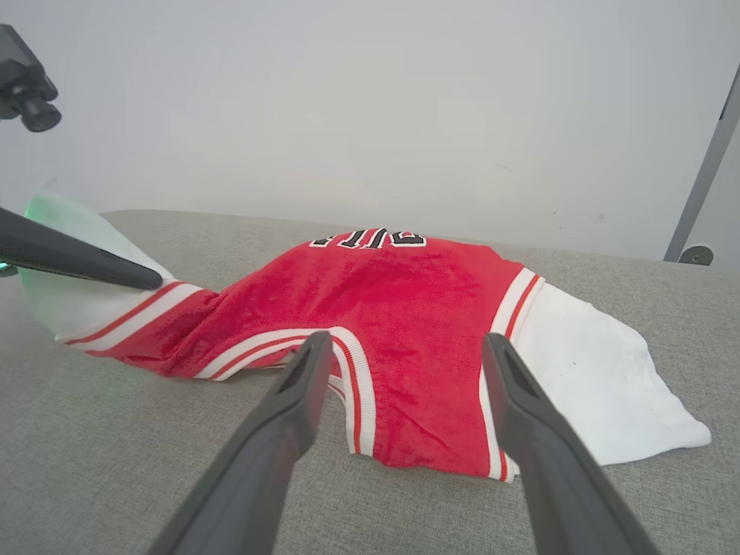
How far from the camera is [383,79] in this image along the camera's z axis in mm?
519

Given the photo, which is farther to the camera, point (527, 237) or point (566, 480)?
point (527, 237)

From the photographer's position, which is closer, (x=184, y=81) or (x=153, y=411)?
(x=153, y=411)

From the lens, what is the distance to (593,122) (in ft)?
1.515

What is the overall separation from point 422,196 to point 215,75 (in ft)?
1.207

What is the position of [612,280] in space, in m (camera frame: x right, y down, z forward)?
(0.220, 0.003, 0.327)

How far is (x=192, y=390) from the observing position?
272mm

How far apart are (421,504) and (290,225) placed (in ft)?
1.189

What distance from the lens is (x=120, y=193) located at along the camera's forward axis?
2.638 feet

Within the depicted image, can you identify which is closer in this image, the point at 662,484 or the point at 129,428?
the point at 662,484

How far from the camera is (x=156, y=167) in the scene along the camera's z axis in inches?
29.00

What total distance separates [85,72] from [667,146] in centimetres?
91.1

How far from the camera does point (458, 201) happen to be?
22.83 inches

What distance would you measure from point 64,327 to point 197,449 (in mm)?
101

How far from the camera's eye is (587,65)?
43.1 centimetres

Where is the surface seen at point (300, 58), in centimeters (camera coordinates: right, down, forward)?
(-9.8, -30.9, 54.2)

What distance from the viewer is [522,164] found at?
1.702 ft
